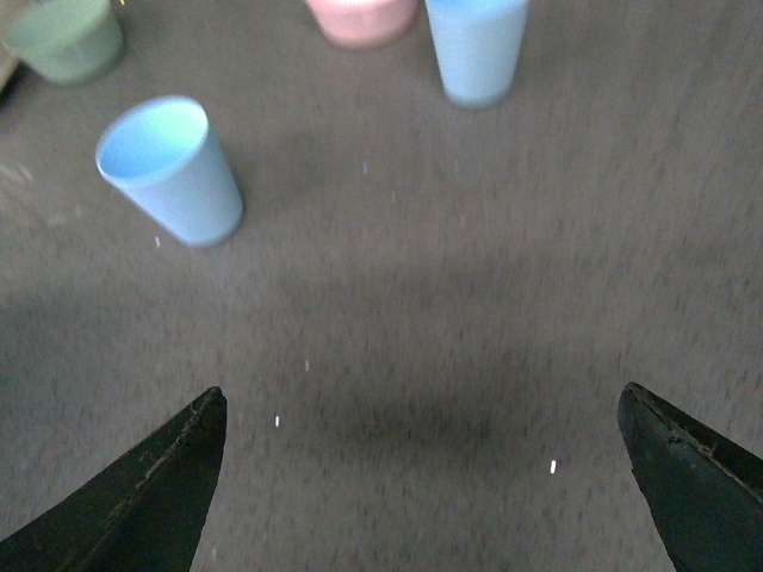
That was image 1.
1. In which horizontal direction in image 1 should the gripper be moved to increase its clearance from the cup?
Right
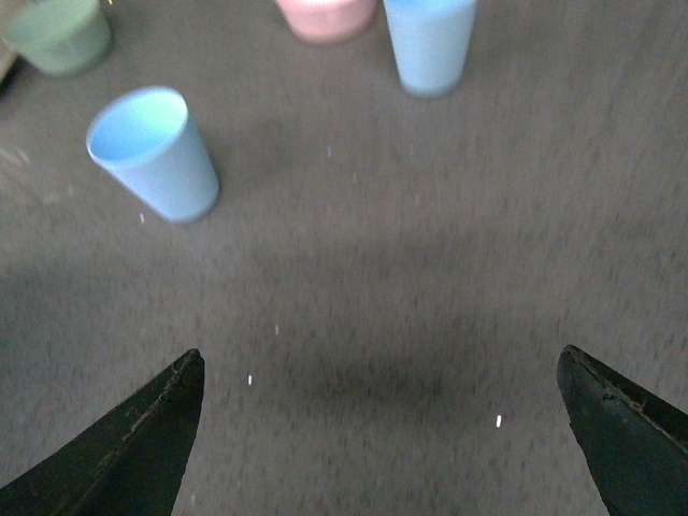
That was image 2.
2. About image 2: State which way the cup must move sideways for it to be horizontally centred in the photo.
Right
